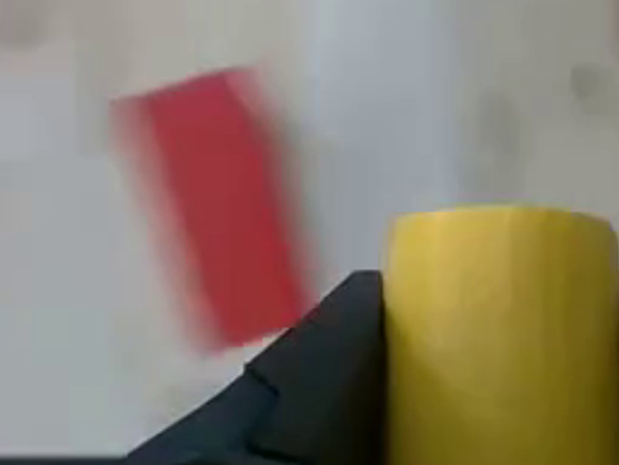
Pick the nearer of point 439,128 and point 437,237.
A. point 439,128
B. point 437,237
B
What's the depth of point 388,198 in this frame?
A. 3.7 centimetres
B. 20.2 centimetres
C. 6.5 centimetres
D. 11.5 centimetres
B
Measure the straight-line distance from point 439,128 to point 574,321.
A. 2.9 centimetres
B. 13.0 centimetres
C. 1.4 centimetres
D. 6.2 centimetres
B
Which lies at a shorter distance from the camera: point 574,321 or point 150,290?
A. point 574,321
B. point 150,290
A
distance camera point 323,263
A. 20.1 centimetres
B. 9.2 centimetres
A
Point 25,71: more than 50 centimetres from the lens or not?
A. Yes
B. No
B
